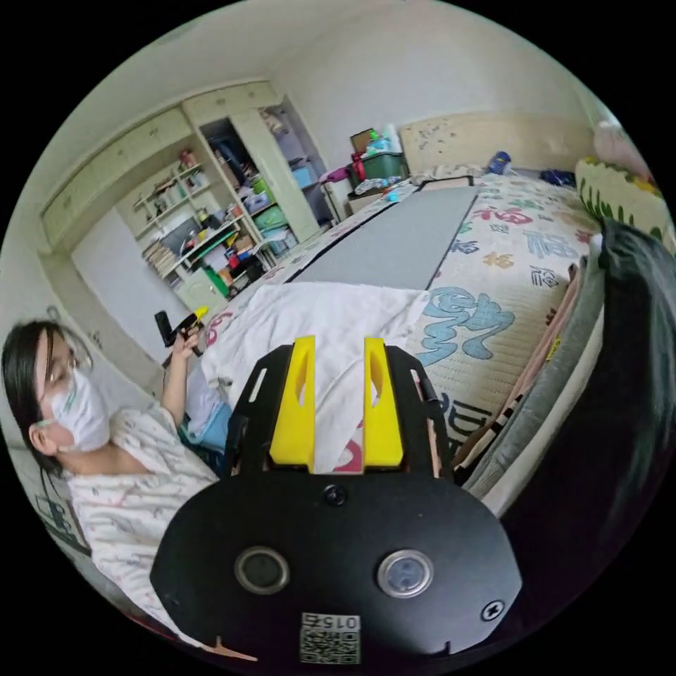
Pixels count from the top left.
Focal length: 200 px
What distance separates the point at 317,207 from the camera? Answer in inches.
The point at 317,207 has a depth from the camera of 119.6 in.
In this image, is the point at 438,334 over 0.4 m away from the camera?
nope
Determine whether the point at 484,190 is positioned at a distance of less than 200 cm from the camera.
yep
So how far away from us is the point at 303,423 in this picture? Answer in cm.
The point at 303,423 has a depth from the camera of 7.0 cm.
